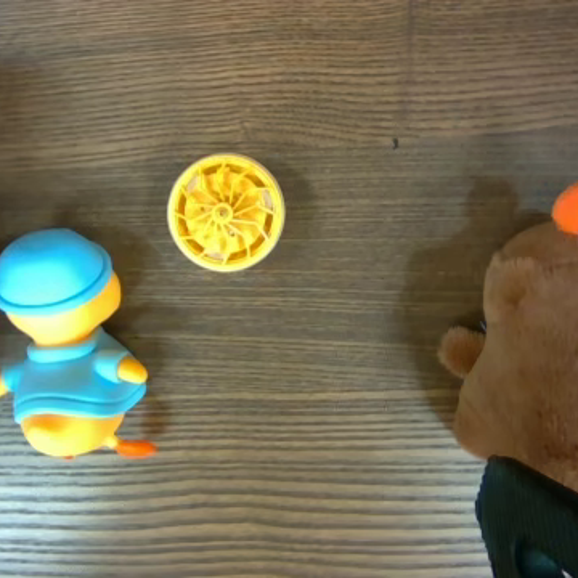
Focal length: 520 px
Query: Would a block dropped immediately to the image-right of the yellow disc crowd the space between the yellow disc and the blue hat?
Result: no
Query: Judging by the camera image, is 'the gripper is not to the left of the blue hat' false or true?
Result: true
